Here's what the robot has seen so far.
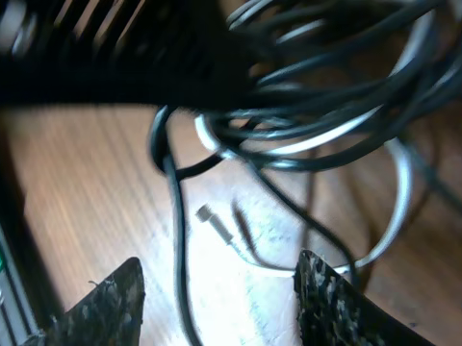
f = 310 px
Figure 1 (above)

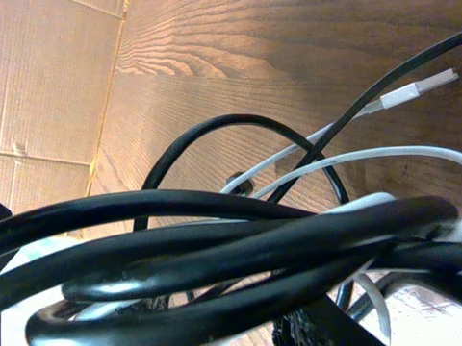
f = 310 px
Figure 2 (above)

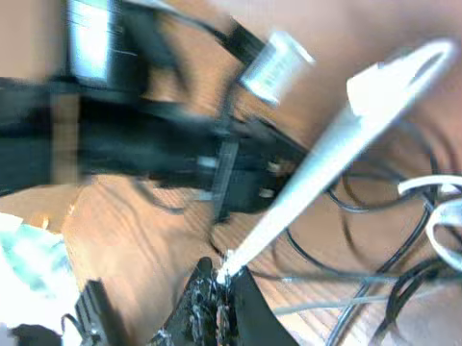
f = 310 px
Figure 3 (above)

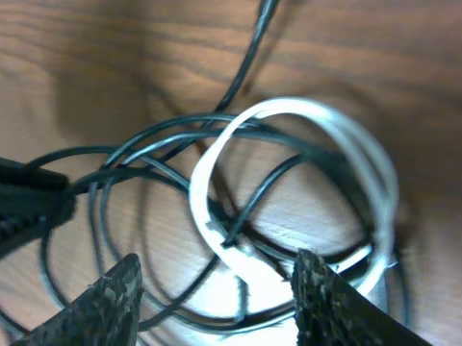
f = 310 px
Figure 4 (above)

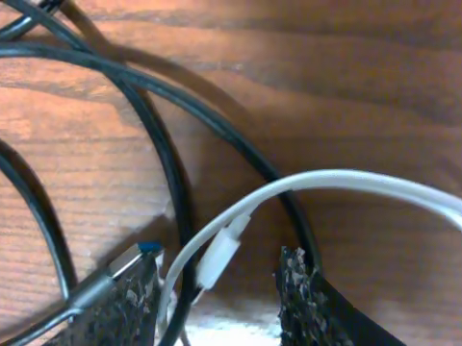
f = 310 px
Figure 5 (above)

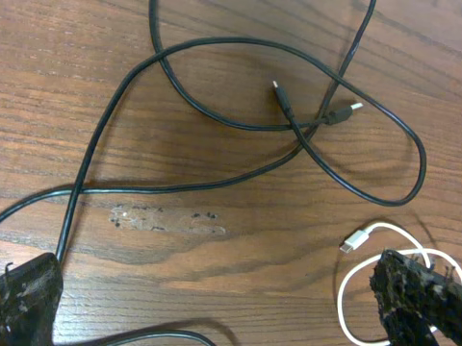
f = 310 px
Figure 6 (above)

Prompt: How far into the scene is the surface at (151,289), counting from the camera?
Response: It's roughly 20.8 centimetres from the lens.

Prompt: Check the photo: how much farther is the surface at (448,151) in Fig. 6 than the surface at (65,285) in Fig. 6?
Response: Around 11.5 centimetres deeper.

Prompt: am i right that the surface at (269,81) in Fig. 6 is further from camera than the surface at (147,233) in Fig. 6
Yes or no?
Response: yes

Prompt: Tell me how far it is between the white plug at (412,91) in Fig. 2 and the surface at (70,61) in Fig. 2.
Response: It's about 74.5 centimetres.

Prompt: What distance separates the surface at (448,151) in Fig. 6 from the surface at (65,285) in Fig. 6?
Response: Around 34.5 centimetres, point to point.

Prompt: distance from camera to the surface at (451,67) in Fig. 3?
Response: 29.0 centimetres, roughly.

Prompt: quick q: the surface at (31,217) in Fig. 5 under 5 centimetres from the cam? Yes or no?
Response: no

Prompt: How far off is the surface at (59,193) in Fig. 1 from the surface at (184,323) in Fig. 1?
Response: Just about 14.4 centimetres.

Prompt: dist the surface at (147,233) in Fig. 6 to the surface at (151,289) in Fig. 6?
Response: Somewhere around 3.8 centimetres.

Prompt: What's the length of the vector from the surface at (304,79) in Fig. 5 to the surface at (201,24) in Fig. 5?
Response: I get 3.7 centimetres.

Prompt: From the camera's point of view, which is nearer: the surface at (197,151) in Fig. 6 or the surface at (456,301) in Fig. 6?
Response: Going with the surface at (456,301) in Fig. 6.

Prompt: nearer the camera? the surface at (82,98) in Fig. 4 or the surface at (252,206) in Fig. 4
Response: The surface at (252,206) in Fig. 4 is in front.

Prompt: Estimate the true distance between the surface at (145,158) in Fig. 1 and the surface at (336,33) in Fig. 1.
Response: Close to 13.5 centimetres.

